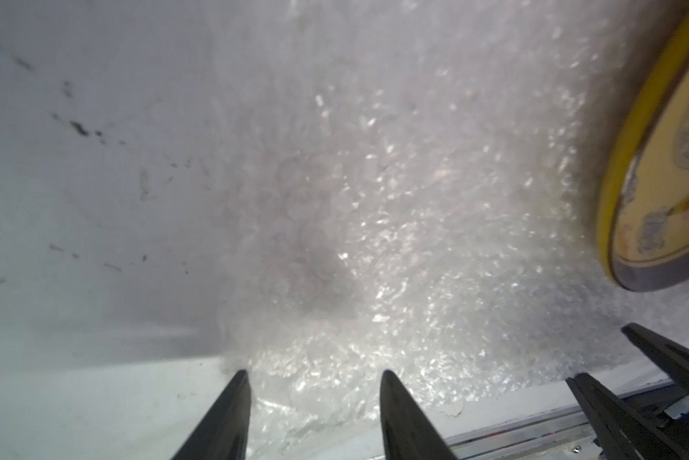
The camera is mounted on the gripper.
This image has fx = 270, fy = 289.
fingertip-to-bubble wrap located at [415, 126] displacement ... right by 3 centimetres; up by 8 centimetres; forward by 2 centimetres
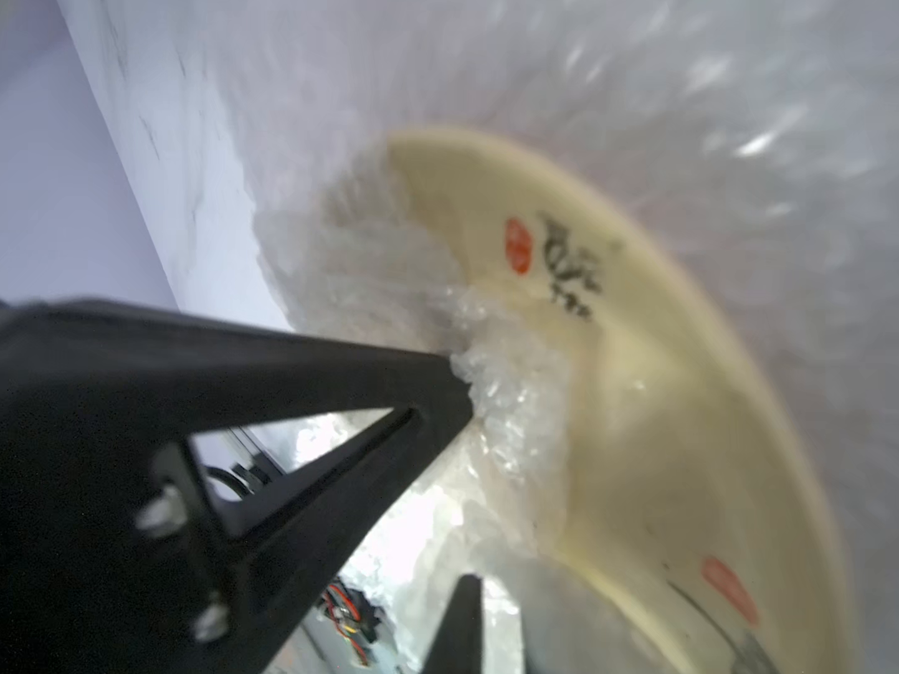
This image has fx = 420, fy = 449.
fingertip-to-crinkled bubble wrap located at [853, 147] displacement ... right by 4 centimetres; up by 9 centimetres; back by 1 centimetre
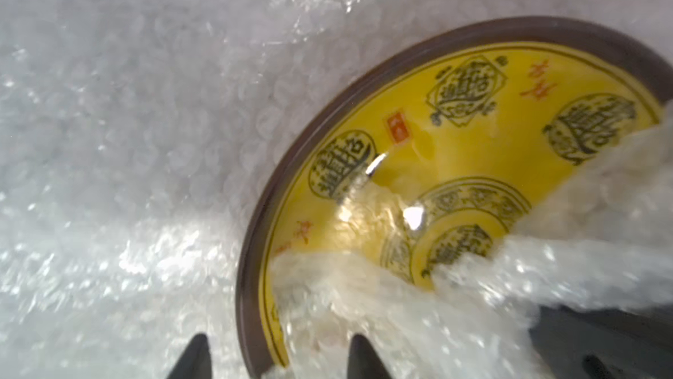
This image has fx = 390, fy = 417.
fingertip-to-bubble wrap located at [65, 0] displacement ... left by 6 centimetres; up by 7 centimetres; forward by 5 centimetres
